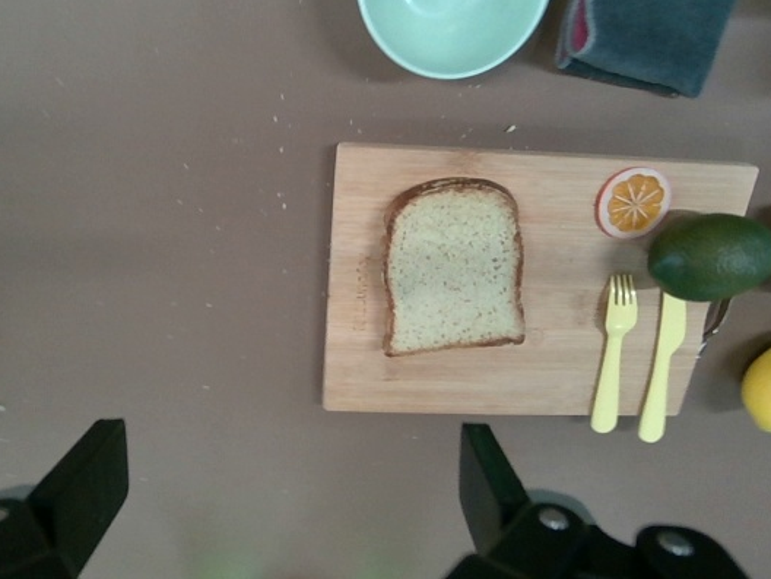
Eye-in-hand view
> narrower than 30 mm, the orange slice?
No.
> The fork near (622, 300) is how far from the camera?
463 mm or so.
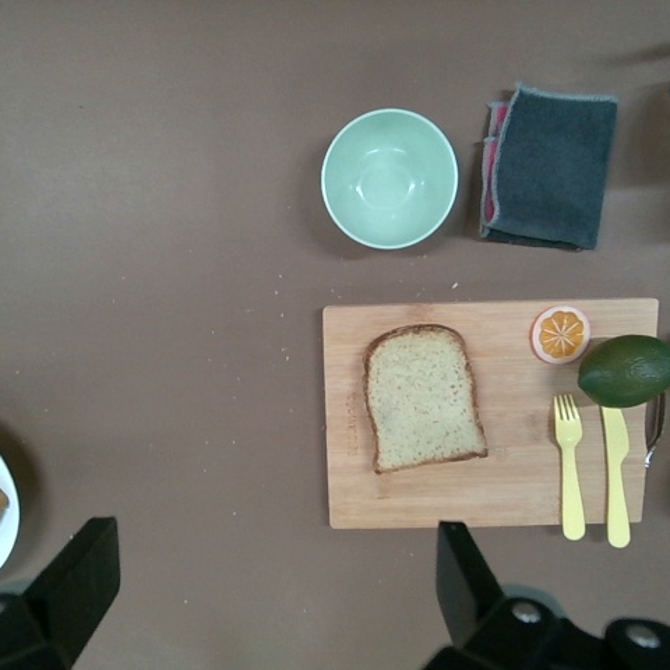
> The orange slice is how far from the camera?
526 mm or so.
